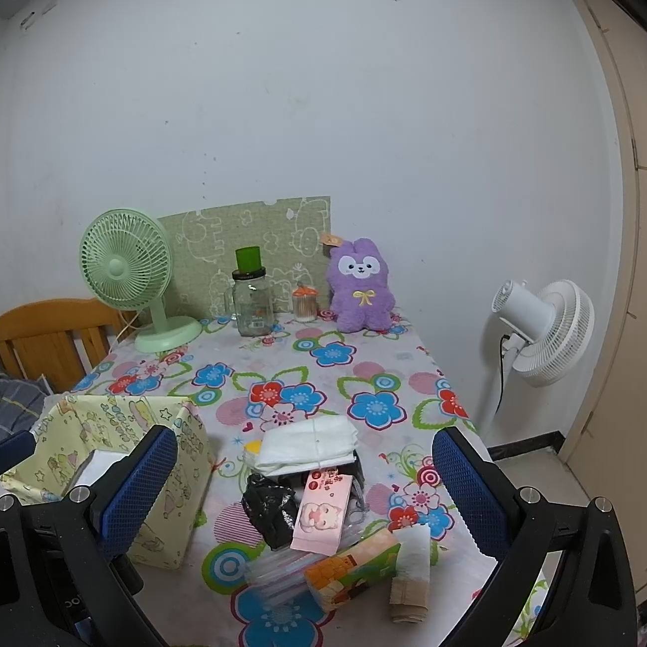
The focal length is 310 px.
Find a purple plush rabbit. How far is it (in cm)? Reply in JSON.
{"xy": [362, 289], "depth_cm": 63.0}
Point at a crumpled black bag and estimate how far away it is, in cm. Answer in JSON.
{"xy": [270, 508], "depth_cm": 24.6}
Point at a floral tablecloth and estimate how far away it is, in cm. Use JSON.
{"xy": [332, 393], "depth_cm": 45.7}
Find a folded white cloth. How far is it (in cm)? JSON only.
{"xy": [307, 443], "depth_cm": 26.4}
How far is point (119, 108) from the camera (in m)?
0.534
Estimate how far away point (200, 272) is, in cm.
75.1
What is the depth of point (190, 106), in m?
0.556
